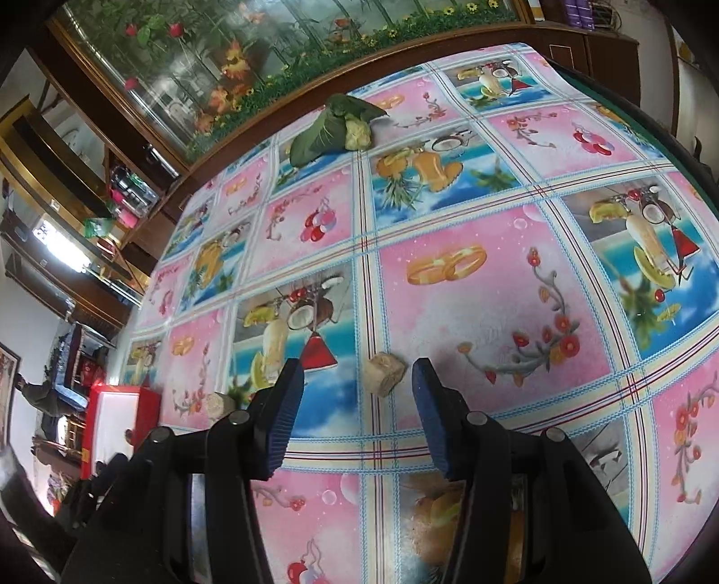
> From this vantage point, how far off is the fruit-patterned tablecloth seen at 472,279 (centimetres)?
15.8 centimetres, roughly.
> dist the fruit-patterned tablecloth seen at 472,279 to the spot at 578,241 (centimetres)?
Straight line: 8.0 centimetres.
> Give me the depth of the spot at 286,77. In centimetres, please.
Roughly 88.3 centimetres from the viewpoint.
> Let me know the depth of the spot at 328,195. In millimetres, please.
Depth: 278 millimetres.
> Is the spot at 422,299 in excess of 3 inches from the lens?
yes
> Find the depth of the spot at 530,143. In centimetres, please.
Its depth is about 18.9 centimetres.
